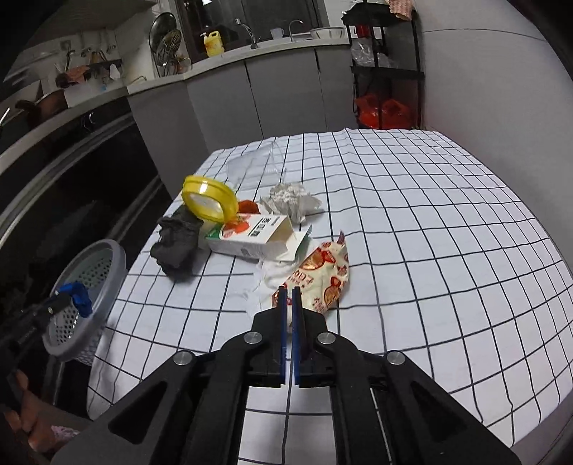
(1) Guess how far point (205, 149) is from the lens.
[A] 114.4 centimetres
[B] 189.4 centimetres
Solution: A
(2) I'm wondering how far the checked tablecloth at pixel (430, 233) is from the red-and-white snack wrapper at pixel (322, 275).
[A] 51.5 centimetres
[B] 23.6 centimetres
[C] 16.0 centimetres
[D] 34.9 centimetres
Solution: C
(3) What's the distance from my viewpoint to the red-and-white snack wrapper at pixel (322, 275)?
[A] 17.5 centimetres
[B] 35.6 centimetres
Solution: A
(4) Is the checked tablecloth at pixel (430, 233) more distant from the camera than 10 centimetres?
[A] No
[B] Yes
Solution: B
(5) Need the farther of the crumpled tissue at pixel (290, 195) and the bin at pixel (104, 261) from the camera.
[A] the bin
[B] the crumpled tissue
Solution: A
